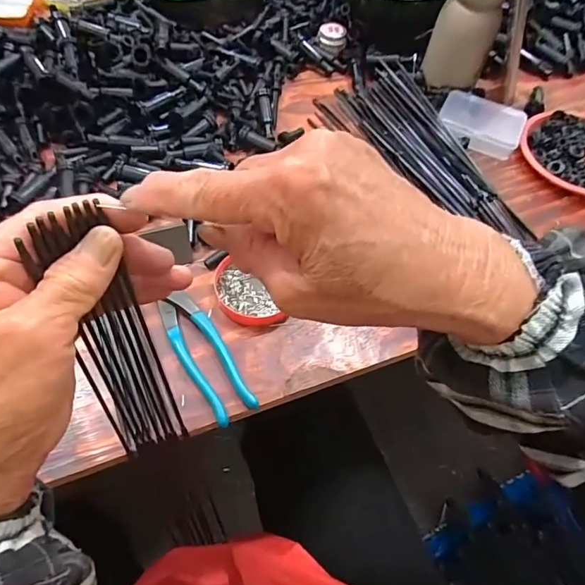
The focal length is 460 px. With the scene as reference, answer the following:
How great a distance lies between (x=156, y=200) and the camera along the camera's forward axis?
19.6cm

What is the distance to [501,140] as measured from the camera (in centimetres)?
58.1

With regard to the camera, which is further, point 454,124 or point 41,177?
point 454,124

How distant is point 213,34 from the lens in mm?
650

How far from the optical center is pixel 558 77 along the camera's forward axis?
71.2 centimetres

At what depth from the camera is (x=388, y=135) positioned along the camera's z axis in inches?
22.54

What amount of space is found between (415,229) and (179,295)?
0.949 ft

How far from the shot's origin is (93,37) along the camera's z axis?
55.9 cm

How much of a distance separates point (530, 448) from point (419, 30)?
614mm

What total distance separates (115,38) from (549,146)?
564mm

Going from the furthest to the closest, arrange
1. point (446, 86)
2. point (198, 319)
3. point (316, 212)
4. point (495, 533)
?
point (495, 533)
point (446, 86)
point (198, 319)
point (316, 212)

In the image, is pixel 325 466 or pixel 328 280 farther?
pixel 325 466

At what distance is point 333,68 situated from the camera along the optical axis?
670mm

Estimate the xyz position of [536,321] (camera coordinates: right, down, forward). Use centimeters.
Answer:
(9.9, 1.2, 18.5)

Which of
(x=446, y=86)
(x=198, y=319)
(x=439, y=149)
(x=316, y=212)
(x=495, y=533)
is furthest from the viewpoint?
(x=495, y=533)

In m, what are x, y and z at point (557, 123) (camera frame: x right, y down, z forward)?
(0.345, -0.218, 0.608)

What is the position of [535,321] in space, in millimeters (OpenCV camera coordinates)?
(99, 12, 185)

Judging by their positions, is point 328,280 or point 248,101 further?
point 248,101

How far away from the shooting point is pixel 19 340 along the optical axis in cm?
17.5

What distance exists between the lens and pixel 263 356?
405 mm

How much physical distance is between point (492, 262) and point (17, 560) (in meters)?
0.232

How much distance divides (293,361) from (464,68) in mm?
476

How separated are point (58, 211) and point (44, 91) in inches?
17.19
